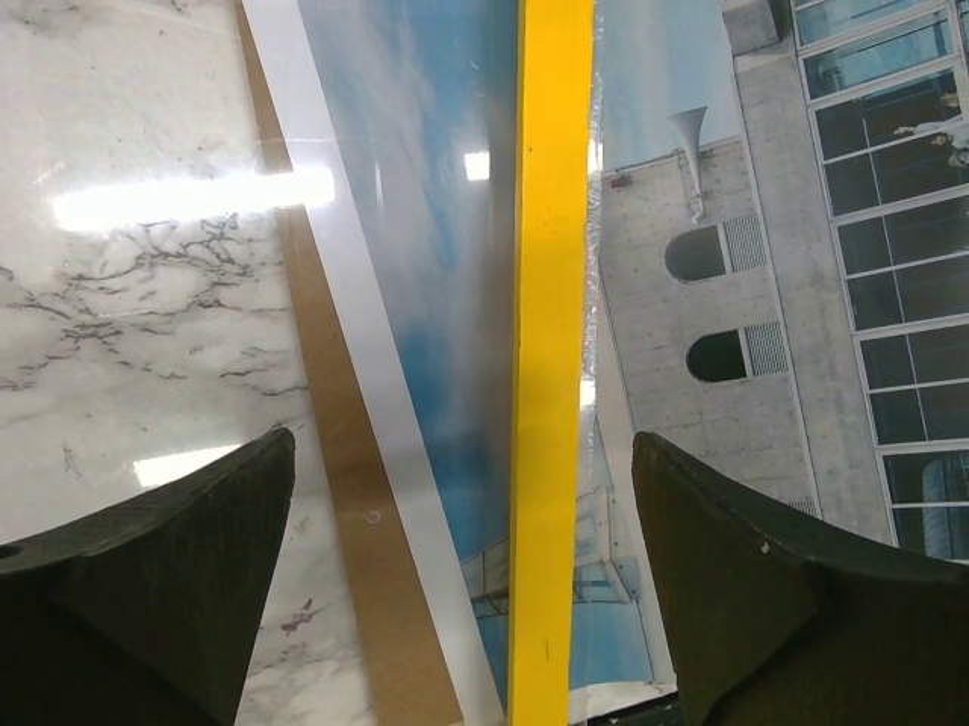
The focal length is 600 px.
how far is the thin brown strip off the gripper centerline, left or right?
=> left 2 cm
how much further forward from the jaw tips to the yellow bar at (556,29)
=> 10 cm
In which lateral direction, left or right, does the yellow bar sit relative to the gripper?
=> right
